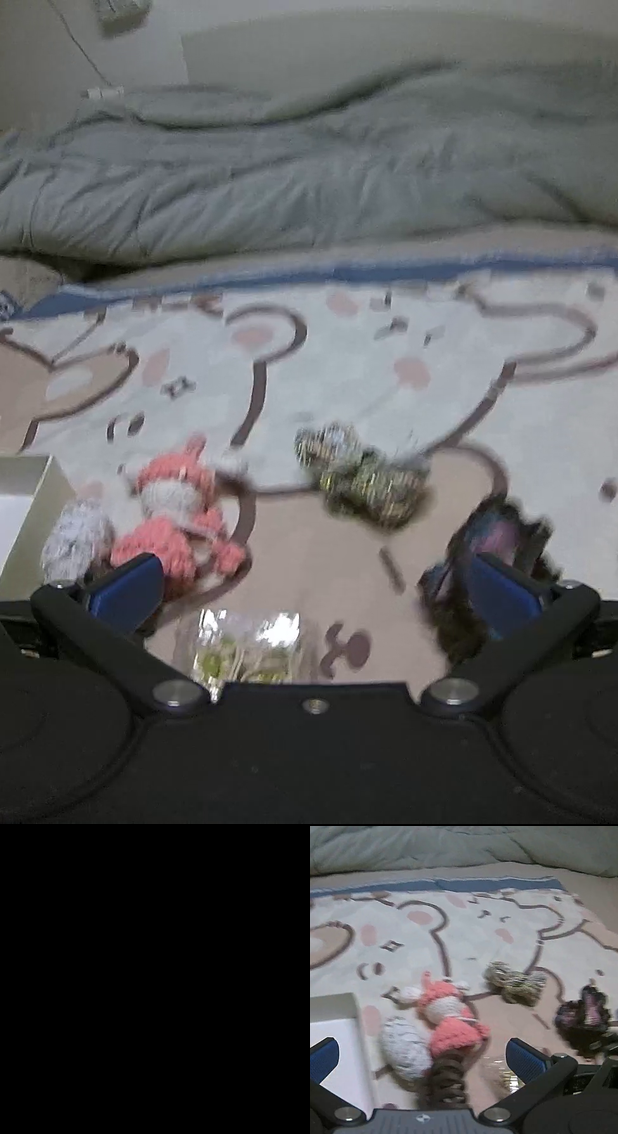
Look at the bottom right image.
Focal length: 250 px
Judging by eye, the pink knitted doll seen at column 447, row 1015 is 30.7 cm from the camera.
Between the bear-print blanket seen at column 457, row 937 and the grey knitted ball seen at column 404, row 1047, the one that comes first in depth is the grey knitted ball.
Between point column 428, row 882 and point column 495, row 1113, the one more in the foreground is point column 495, row 1113.
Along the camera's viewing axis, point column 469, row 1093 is 27.4 cm out.
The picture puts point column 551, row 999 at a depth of 40.6 cm.
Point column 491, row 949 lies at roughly 45.6 cm from the camera.
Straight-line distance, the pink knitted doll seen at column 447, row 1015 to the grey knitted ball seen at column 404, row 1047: 7.5 cm.
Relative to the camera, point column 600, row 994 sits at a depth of 33.6 cm.
